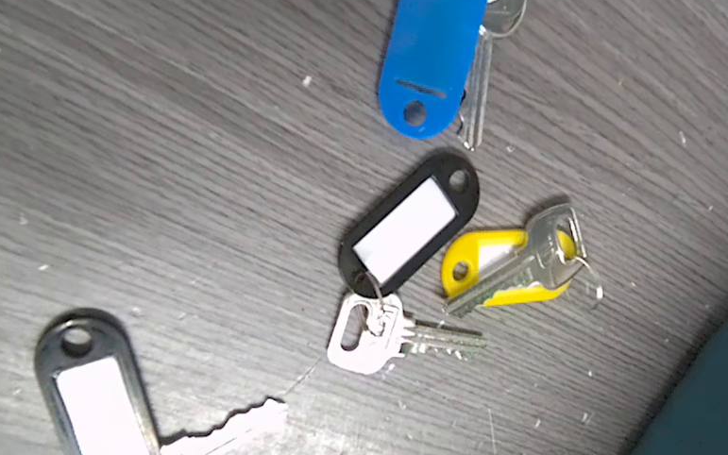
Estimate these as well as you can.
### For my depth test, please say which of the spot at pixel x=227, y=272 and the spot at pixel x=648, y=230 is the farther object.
spot at pixel x=648, y=230

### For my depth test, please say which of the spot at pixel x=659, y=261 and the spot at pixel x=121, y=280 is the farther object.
spot at pixel x=659, y=261

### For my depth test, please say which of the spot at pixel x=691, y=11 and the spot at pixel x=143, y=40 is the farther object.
spot at pixel x=691, y=11

